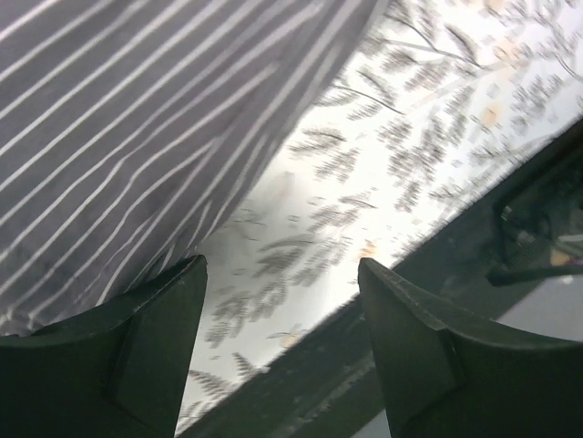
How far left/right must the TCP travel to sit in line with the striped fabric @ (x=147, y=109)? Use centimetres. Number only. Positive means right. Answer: -4.5
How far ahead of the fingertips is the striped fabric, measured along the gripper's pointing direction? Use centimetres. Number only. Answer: 2.3
